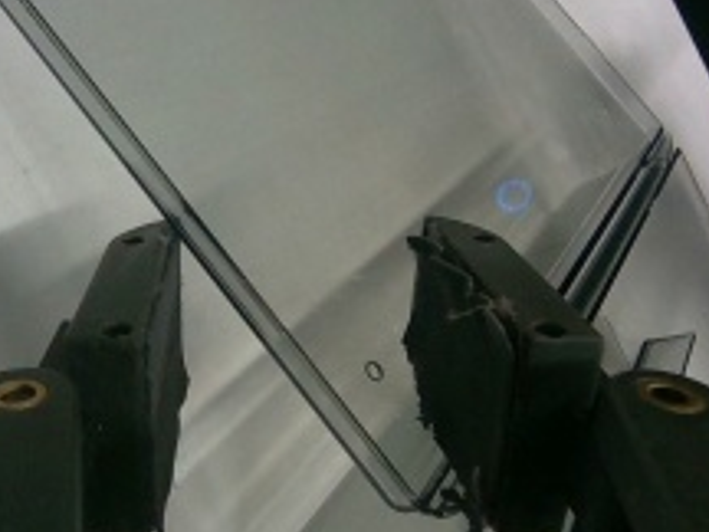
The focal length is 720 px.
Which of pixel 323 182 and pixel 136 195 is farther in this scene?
pixel 323 182

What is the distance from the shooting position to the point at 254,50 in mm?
166

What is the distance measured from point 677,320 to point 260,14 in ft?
0.77

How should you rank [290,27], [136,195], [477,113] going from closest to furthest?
[136,195] < [290,27] < [477,113]

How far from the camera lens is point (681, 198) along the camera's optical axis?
0.38 m

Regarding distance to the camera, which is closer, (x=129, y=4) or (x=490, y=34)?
(x=129, y=4)

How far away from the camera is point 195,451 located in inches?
4.81

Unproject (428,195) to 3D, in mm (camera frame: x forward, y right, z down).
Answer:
(206, 20, -20)

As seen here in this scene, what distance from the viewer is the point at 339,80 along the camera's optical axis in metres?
0.19

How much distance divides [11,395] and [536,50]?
277 millimetres

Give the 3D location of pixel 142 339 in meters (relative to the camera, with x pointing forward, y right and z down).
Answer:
(0.069, -0.021, 0.007)

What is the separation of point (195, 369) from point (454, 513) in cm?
5.6

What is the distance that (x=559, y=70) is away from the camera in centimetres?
31.4

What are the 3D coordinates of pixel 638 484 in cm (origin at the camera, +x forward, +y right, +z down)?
(6.5, 2.4, 1.9)

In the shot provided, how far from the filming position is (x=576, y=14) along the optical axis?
352 millimetres

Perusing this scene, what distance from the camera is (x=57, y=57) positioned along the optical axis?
0.401 feet

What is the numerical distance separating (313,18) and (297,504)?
0.12 metres

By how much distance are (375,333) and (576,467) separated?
0.303ft

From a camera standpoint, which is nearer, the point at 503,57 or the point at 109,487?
the point at 109,487

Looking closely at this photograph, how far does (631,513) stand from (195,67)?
0.12 metres

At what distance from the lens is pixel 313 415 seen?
0.482 feet

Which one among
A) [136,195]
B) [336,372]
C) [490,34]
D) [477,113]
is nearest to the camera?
[136,195]

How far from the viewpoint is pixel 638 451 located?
67mm
